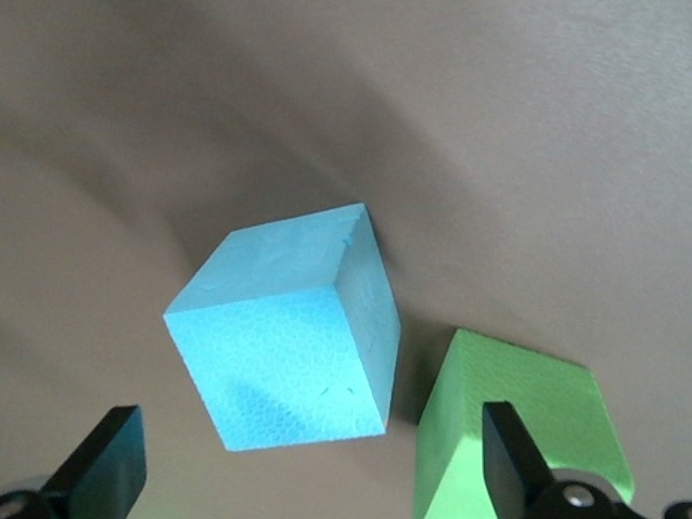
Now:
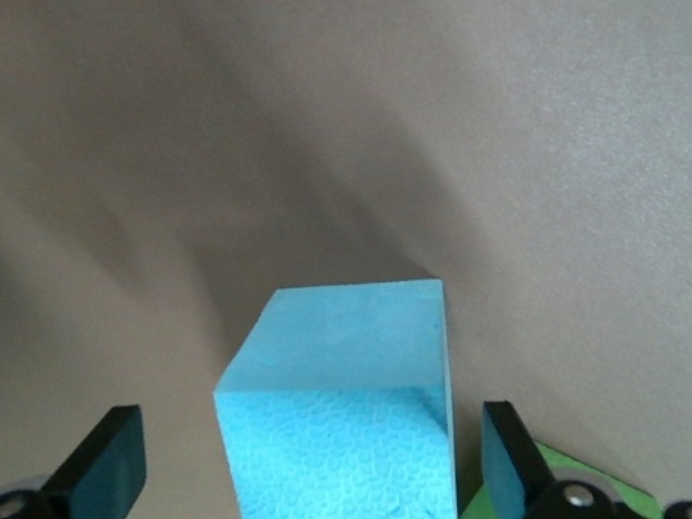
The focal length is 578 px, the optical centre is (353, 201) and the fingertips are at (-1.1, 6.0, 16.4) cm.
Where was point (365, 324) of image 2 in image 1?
[290, 247]
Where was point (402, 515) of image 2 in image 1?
[330, 394]
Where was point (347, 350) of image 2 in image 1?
[271, 269]
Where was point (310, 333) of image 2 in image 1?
[246, 260]
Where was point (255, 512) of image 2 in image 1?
[218, 406]
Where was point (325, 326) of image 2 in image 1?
[259, 253]
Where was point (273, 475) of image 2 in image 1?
[223, 375]
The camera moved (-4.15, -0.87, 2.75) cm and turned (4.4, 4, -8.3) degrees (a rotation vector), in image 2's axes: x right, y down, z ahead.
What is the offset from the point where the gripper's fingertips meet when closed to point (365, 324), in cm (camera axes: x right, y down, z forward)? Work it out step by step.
Match in image 1: (290, 247)
Lens distortion: small
Corrected for the turn = (290, 247) rotated by (-4.4, -4, 8.3) degrees = (239, 280)
Parallax in x = 239 - 365 = -126 px
Pixels from centre = 239 - 353 = -114 px
Depth = (focal length * move right - pixels from centre * move ahead) / parallax = (578 * (-4.15) - (-114) * 2.75) / (-126) = (-2398.7 - (-313.5)) / (-126) = -2085.2 / (-126) = 16.5 cm
Right of the camera = (x - centre x) * depth / focal length = (365 - 353) * 16.5 / 578 = 0.3 cm
Down from the camera = (y - centre y) * depth / focal length = (324 - 201) * 16.5 / 578 = 3.5 cm
From the fingertips = (right, down, depth) - fingertips = (0.3, 3.5, 16.5) - (-1.1, 6.0, 16.4) = (1.4, -2.5, 0.1) cm
Is that point where the fingertips would close? no
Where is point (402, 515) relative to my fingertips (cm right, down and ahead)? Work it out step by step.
Match in image 1: (330, 394)
Lens distortion: small
Corrected for the turn = (330, 394) rotated by (-4.4, -4, 8.3) degrees = (256, 438)
Parallax in x = 256 - 402 = -146 px
Pixels from centre = 256 - 353 = -97 px
Depth = (focal length * move right - pixels from centre * move ahead) / parallax = (578 * (-4.15) - (-97) * 2.75) / (-146) = (-2398.7 - (-266.75)) / (-146) = -2131.95 / (-146) = 14.6 cm
Right of the camera = (x - centre x) * depth / focal length = (402 - 353) * 14.6 / 578 = 1.2 cm
Down from the camera = (y - centre y) * depth / focal length = (515 - 201) * 14.6 / 578 = 7.9 cm
From the fingertips = (right, down, depth) - fingertips = (1.2, 7.9, 14.6) - (-1.1, 6.0, 16.4) = (2.3, 1.9, -1.8) cm
Is that point where the fingertips would close? no
